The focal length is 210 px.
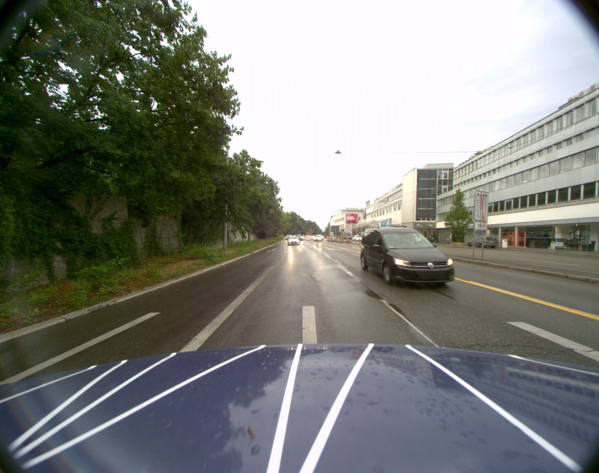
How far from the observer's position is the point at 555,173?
1099 inches

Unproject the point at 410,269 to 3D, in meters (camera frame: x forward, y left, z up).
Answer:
(5.86, -3.06, -0.86)

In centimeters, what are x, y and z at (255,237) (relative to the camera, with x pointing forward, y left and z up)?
(4171, 894, 20)

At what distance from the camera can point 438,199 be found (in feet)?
174

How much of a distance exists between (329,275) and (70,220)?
9.66 meters

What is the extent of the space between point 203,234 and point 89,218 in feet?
33.7

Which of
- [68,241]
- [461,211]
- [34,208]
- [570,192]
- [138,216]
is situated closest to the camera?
[34,208]

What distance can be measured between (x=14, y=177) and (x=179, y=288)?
5646 millimetres

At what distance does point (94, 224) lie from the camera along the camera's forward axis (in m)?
8.17

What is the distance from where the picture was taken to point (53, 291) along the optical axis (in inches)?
232

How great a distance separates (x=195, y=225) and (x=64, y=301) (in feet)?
44.9

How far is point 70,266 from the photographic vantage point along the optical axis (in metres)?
7.52

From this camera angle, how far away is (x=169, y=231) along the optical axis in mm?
13299

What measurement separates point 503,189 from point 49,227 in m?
47.7

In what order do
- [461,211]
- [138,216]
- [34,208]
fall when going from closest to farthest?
[34,208]
[138,216]
[461,211]

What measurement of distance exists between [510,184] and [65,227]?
1998 inches

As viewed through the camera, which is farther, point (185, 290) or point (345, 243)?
point (345, 243)

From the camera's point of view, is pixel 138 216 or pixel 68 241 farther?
pixel 138 216

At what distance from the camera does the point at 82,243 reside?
757 centimetres

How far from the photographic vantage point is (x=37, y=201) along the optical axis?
21.9 feet

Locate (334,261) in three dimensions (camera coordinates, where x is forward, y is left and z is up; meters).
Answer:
(13.00, -2.08, -1.37)

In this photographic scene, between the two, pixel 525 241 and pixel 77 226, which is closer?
pixel 77 226

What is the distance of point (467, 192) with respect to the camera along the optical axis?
41.9 m
